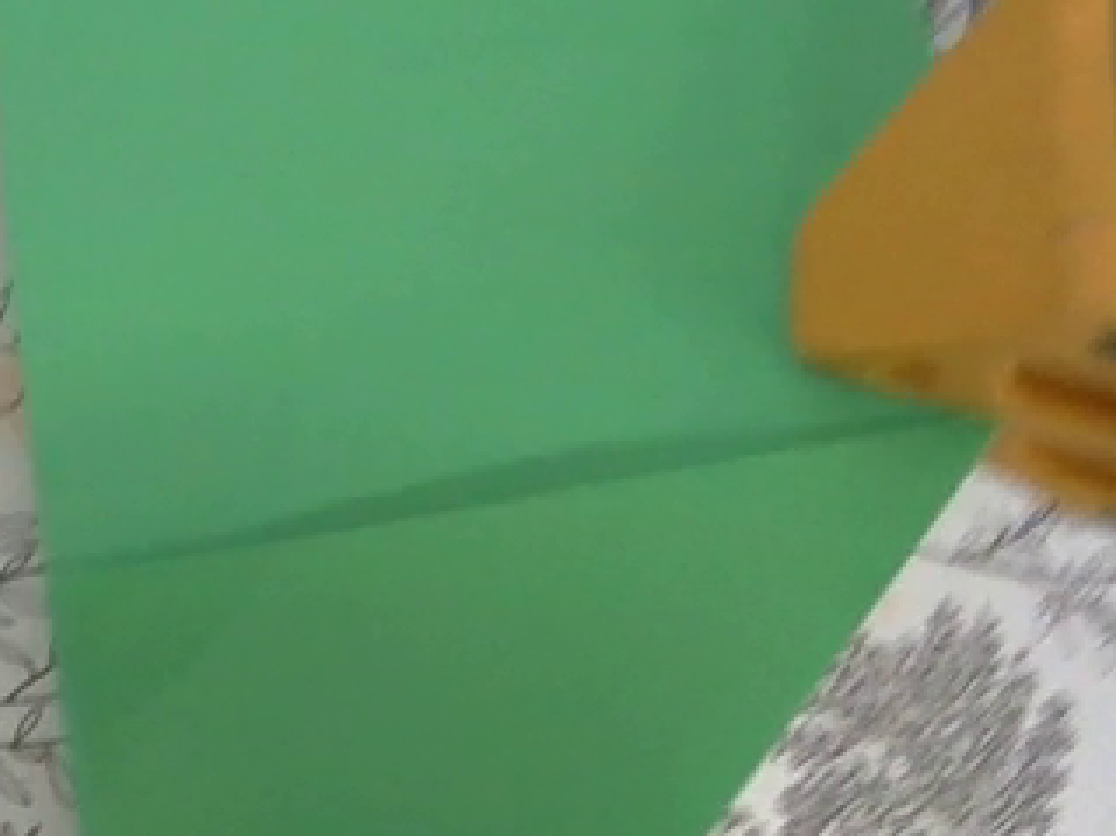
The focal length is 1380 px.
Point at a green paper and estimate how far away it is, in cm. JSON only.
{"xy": [446, 47], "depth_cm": 14.5}
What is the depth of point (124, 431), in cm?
14.4
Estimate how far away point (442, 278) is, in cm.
14.1
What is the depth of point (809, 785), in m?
0.184
